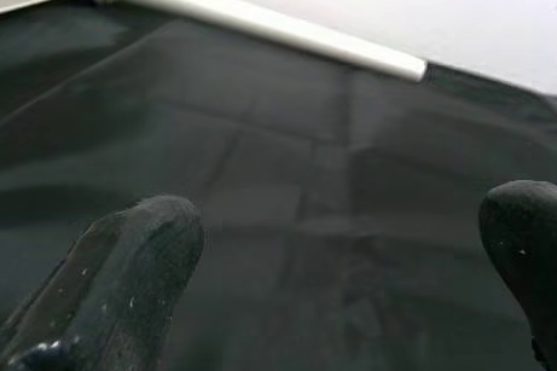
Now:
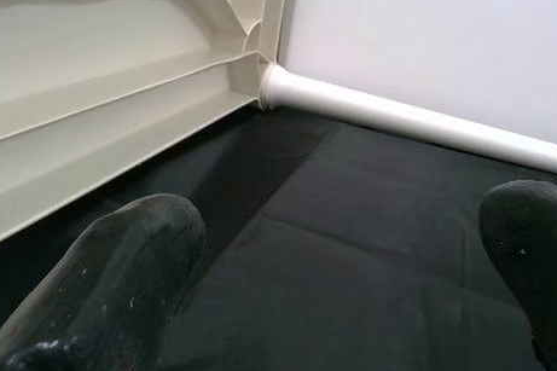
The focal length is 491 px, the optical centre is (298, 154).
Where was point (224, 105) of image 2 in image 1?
out of view
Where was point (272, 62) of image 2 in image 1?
out of view
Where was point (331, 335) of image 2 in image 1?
[106, 151]
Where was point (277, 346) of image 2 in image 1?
[54, 154]
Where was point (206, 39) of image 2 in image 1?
out of view
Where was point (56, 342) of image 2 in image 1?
on the gripper
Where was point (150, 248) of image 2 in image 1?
on the gripper
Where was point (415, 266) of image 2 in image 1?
[200, 115]
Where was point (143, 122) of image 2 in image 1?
out of view
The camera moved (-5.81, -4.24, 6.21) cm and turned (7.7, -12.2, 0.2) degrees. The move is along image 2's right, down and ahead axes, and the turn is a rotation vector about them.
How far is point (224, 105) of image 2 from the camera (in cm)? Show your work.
Match in image 1: out of view, so can't triangulate
Depth: about 46.0 cm
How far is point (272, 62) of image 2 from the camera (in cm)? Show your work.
Match in image 1: out of view, so can't triangulate
Depth: about 54.6 cm
